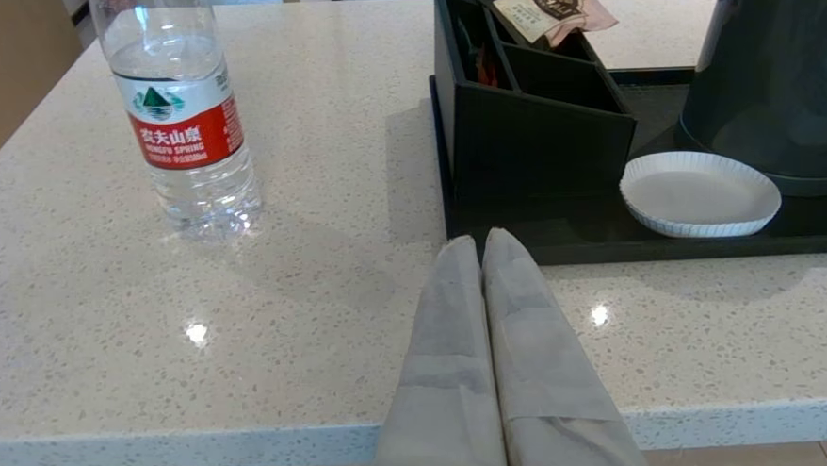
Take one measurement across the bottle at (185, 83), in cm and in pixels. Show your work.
True span ≈ 5.4 cm
Endpoints: (121, 101), (227, 72)
Span in the image = √((227 − 121)² + (101 − 72)²) = 110 px
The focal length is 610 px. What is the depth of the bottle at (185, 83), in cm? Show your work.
Distance from the camera = focal length × true span / span in the image = 610 × 5.4 / 110 = 29.9 cm
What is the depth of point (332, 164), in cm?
47.2
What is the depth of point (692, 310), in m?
0.353
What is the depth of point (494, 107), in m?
0.361
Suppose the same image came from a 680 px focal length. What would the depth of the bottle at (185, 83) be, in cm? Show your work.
Distance from the camera = focal length × true span / span in the image = 680 × 5.4 / 110 = 33.4 cm
